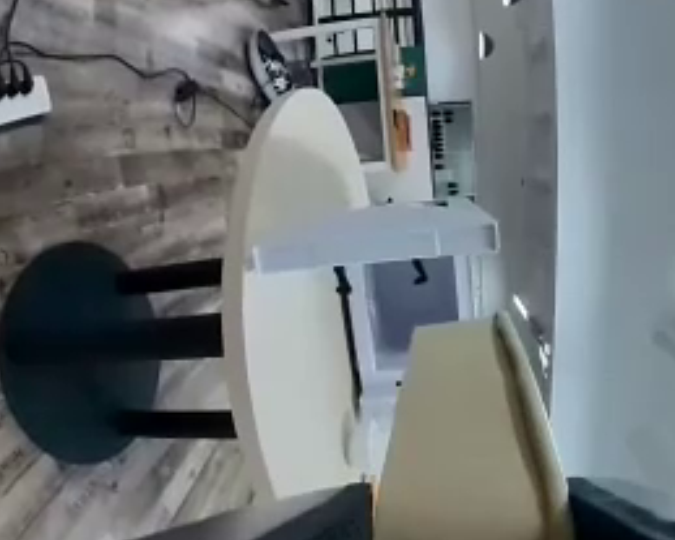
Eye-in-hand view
Can you tell how far pixel (605, 434) is from the camera (centimetres)? 352 centimeters
How far away from the viewer does pixel (188, 238) sit (centimetres)? 154 centimeters
What depth does the camera see the tan container at (473, 504) at (centimetres)? 8 centimeters
How far back from the lens is pixel (587, 215) (centimetres)? 291 centimeters
